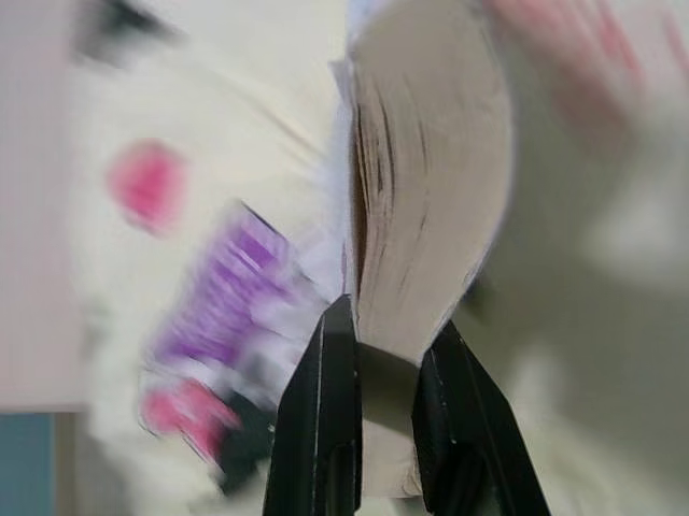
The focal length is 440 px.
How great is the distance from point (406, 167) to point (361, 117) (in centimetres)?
1.3

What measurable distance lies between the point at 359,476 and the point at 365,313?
0.027m

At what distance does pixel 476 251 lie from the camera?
0.077m

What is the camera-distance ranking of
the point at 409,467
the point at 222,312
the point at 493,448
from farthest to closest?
the point at 222,312 → the point at 409,467 → the point at 493,448

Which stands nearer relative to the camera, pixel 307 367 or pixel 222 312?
pixel 307 367

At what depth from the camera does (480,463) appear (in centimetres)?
6.6

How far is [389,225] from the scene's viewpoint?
0.076m

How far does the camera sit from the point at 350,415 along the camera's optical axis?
0.067 metres

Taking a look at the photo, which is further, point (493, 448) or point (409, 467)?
point (409, 467)

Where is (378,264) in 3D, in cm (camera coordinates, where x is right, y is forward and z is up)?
(0.6, 7.6, -0.3)

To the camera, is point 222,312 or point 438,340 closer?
point 438,340

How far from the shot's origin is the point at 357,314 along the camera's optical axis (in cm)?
7.8

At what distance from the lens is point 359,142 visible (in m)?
0.079

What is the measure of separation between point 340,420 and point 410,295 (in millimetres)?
24

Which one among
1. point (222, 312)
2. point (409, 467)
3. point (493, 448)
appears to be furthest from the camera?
point (222, 312)

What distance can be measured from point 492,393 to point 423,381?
0.038ft

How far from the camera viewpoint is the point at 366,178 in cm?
7.7

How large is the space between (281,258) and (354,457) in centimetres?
15.8

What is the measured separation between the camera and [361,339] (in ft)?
0.257

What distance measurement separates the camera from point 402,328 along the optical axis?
0.255 feet

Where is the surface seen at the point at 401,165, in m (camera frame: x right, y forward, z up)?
(0.010, 0.076, 0.015)

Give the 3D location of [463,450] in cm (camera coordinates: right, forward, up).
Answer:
(1.8, 6.7, -3.1)

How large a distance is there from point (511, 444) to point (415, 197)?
0.043 m
